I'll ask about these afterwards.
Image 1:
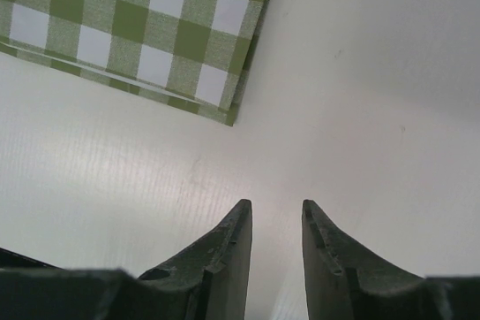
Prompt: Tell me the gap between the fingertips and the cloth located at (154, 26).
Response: ~7.0 in

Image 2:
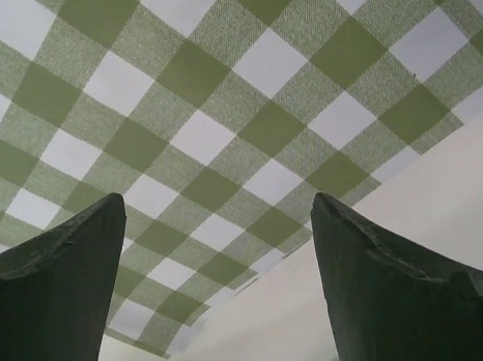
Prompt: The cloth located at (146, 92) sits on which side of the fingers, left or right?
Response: Left

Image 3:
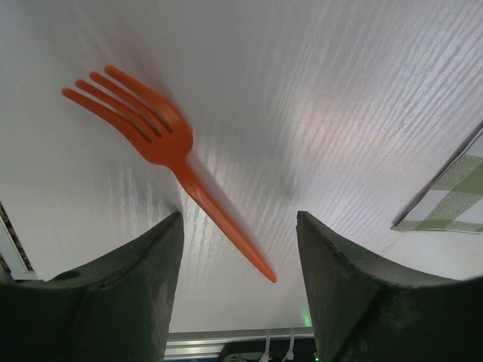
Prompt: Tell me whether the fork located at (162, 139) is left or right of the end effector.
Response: Left

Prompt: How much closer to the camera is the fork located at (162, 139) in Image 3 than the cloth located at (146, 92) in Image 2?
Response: 2.9 in

